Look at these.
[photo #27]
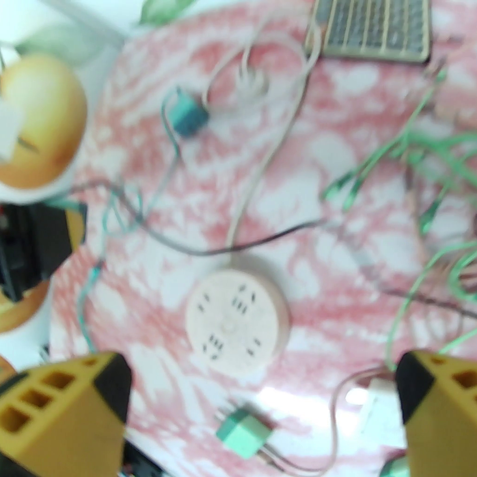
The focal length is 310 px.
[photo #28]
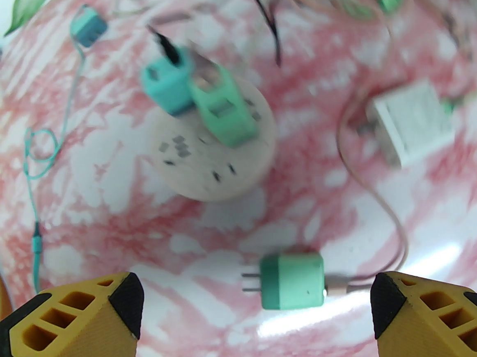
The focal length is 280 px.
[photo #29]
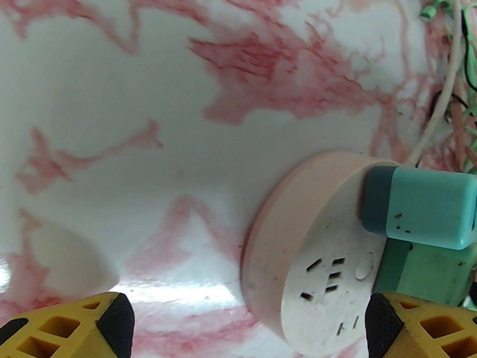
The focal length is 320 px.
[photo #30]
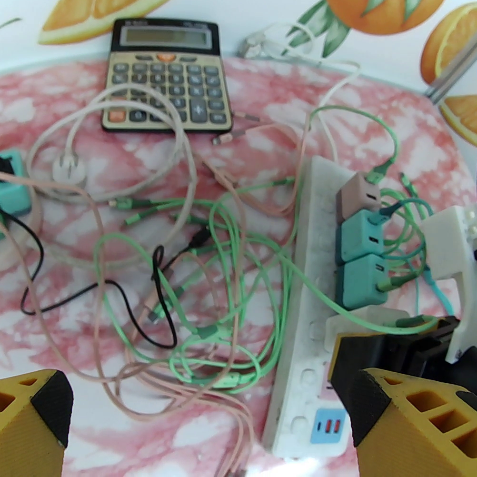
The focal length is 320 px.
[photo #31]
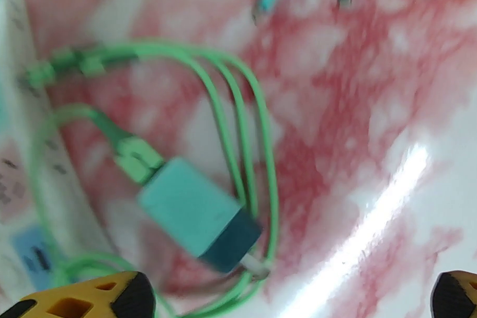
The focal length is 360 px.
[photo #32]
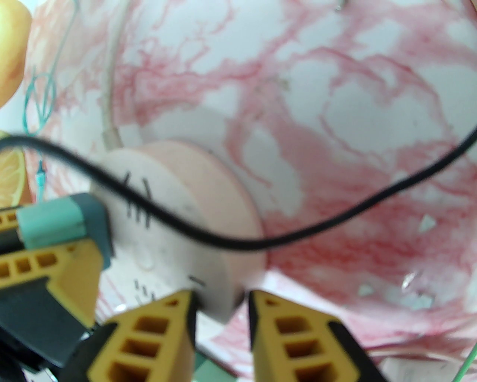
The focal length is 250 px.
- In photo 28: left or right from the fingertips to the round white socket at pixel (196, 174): Left
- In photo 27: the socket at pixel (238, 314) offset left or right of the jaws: Left 0.025 m
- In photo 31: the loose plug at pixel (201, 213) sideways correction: Left 0.028 m
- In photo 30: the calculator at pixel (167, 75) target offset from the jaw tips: Left 0.028 m, up 0.092 m and forward 0.331 m
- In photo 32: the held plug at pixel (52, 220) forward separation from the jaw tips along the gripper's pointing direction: 0.014 m
